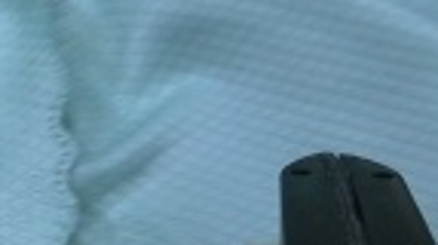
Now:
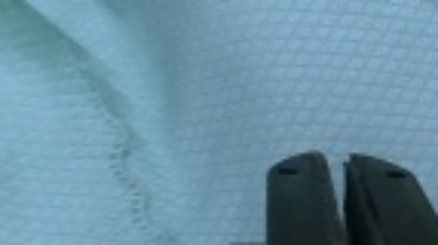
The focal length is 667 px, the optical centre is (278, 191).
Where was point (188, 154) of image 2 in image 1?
[262, 185]
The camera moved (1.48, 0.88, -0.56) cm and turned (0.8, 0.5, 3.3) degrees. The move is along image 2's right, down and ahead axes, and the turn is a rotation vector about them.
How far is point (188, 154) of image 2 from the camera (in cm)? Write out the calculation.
Same point in image 1: (262, 185)
Lens distortion: small
With the camera's turn undone = (262, 185) rotated by (-0.8, -0.5, -3.3) degrees = (256, 195)
Disparity in x = 256 - 188 = 68 px
Pixels from centre = 256 - 278 = -22 px
Depth = (focal length * move right - pixels from centre * move ahead) / disparity = (667 * 1.48 - (-22) * (-0.56)) / 68 = (987.16 - 12.32) / 68 = 974.84 / 68 = 14.3 cm
